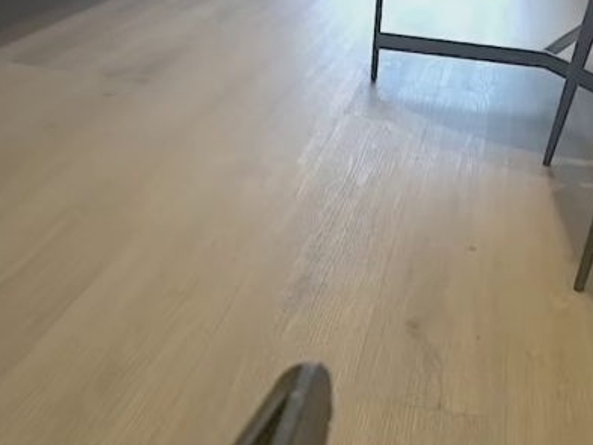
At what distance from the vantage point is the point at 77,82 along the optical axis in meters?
1.691

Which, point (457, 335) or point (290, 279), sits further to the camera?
point (290, 279)

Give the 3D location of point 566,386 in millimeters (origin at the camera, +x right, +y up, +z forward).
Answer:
(323, -200, 848)

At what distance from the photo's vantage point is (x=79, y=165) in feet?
4.470

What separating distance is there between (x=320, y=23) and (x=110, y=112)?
87.4 centimetres

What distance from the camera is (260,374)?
2.899ft

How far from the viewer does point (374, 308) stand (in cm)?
100.1

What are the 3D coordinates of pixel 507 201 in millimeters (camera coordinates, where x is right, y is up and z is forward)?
(370, 42, 1286)

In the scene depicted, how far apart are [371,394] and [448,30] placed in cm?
157.2

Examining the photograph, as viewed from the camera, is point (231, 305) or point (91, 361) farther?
point (231, 305)

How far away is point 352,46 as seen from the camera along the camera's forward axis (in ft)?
6.721

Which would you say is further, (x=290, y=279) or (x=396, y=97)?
(x=396, y=97)

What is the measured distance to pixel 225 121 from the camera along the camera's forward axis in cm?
154.7

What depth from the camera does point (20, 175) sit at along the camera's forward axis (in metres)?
1.314

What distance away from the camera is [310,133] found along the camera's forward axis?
4.962 ft

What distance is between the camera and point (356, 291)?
3.392 ft

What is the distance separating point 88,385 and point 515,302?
1.790 feet

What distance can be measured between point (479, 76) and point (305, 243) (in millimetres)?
978

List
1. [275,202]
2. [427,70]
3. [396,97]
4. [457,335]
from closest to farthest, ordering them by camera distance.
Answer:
[457,335] → [275,202] → [396,97] → [427,70]

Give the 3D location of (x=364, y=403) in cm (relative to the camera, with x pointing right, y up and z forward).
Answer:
(7.4, -20.4, 83.3)

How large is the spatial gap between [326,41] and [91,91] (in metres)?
0.687

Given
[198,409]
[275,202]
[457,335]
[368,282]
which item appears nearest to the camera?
[198,409]

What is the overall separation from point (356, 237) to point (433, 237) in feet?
0.397
